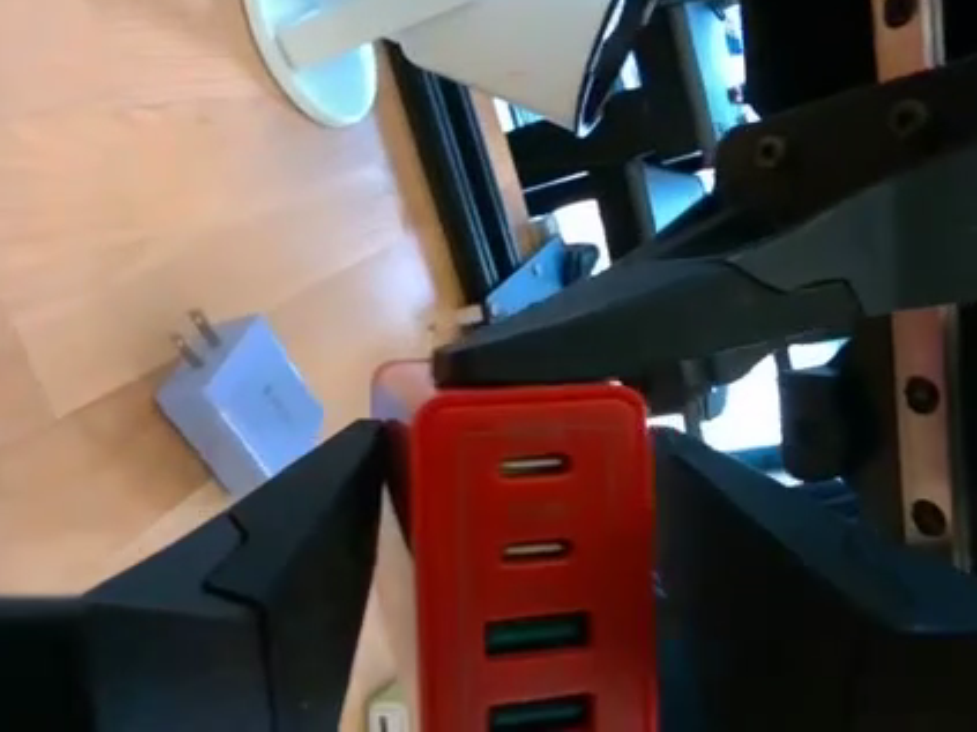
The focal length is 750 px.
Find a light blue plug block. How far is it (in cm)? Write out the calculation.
Pixel: (236, 400)
Opposite edges: (184, 435), (291, 364)
Apparent span = √((291 − 184)² + (435 − 364)²) = 128 px
Actual span ≈ 4.9 cm
Distance = focal length × actual span / apparent span = 750 × 4.9 / 128 = 28.7 cm
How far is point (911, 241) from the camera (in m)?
0.094
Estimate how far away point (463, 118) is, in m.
0.532
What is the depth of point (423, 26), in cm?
33.6
